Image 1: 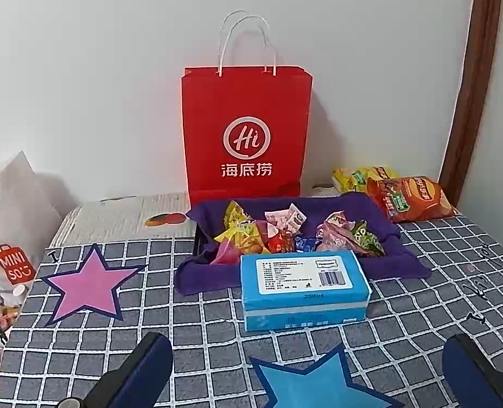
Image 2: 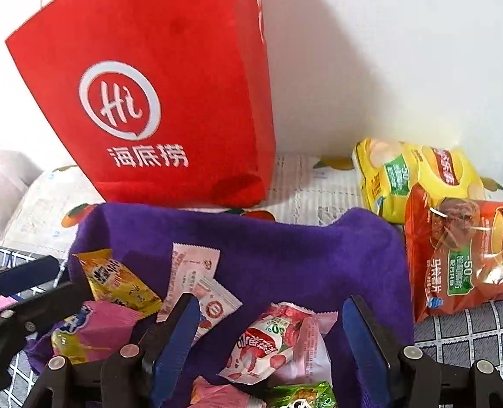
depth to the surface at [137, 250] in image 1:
545mm.
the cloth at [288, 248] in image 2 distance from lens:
237mm.
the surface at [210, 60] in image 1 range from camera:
629mm.
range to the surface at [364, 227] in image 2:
220mm.
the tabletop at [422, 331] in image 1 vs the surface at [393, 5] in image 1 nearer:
The tabletop at [422, 331] in image 1.
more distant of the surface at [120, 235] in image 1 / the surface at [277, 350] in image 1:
The surface at [120, 235] in image 1.
